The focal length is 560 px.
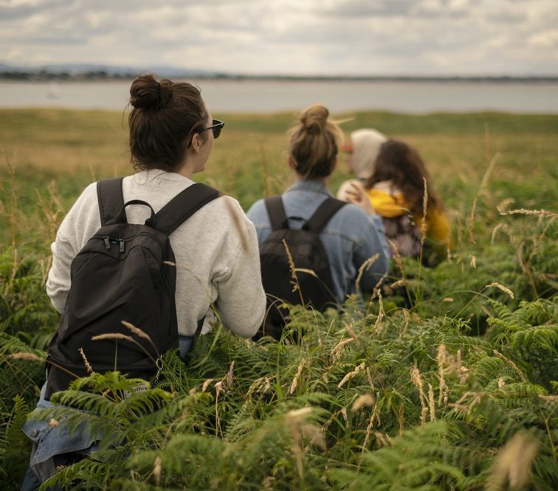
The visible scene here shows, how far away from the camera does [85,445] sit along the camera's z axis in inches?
95.5

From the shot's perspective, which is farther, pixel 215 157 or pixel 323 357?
pixel 215 157

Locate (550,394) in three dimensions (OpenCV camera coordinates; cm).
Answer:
(129, 70, 263)

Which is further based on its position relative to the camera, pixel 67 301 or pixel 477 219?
pixel 477 219

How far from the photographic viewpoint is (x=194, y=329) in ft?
9.57

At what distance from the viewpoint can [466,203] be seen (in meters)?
7.58

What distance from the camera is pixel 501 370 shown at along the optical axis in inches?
109

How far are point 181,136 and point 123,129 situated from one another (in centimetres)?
51

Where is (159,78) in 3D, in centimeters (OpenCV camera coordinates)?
(-62, -87, 290)

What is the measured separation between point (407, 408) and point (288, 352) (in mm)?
776

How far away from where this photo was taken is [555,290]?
435 centimetres

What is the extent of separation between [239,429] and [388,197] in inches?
150

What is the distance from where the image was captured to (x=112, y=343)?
2471 millimetres

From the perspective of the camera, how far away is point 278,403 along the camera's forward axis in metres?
2.59

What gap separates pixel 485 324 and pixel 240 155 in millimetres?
19445

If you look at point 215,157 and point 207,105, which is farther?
point 215,157

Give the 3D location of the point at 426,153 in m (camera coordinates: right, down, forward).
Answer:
(7.82, -4.86, 29.42)

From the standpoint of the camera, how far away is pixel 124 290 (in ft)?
7.97

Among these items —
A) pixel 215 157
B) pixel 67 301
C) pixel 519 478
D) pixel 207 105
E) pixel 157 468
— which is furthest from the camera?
pixel 215 157

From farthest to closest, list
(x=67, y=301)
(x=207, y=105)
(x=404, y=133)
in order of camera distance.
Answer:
1. (x=404, y=133)
2. (x=207, y=105)
3. (x=67, y=301)

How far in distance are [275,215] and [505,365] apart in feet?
7.47

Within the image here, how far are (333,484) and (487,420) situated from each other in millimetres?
672

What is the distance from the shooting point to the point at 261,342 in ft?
11.7
